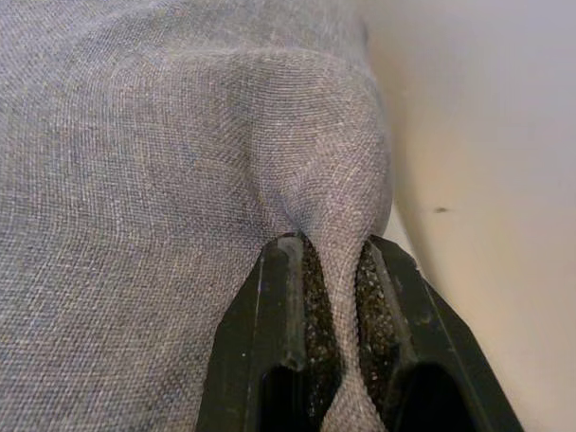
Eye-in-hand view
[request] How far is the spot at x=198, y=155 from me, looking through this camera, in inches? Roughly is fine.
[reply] 4
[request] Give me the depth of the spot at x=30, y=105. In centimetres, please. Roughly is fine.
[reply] 10
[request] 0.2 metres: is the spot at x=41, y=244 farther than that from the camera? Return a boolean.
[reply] false
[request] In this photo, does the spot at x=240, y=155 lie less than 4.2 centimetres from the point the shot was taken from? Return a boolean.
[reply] false
